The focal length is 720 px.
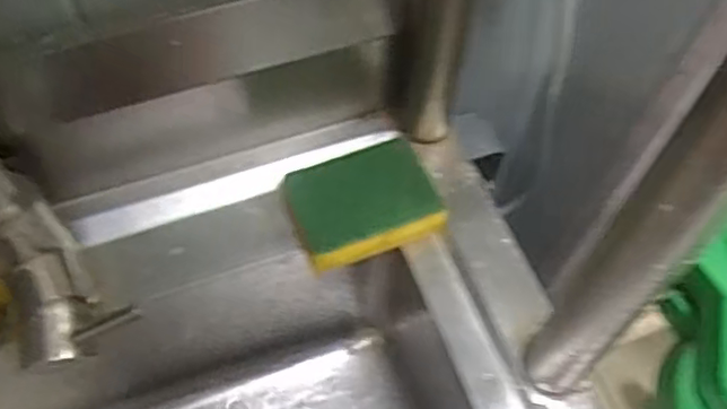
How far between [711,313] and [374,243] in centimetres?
21.5

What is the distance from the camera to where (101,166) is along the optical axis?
1.736ft

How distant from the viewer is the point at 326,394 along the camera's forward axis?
67.0 cm

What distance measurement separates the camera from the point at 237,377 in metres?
0.680

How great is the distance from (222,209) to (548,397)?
0.261 meters

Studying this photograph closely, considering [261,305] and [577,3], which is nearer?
[261,305]

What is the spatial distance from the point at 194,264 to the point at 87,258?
73mm

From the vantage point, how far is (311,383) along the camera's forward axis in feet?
2.213

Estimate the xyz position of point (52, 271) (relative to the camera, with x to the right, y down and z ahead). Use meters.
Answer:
(-0.184, 0.040, 0.424)

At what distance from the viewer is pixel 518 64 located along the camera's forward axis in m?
0.682

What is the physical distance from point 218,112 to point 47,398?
0.289 metres

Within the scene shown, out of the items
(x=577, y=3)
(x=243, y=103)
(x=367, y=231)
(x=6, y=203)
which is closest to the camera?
(x=6, y=203)

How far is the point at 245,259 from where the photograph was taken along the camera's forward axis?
20.83 inches

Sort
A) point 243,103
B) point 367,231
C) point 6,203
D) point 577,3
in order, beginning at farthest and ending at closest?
point 577,3 → point 243,103 → point 367,231 → point 6,203

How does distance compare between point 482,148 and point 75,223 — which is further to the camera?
point 482,148

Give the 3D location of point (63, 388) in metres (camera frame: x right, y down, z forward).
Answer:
(-0.256, 0.157, 0.614)

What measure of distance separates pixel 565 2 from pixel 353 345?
37.6 cm

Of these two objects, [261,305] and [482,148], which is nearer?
[261,305]

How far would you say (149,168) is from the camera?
54.3 centimetres

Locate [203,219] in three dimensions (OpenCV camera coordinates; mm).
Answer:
(-116, 11, 523)

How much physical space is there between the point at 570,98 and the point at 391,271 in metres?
0.261

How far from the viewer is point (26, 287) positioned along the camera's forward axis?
0.415 meters

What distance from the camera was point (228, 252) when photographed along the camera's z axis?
1.727ft
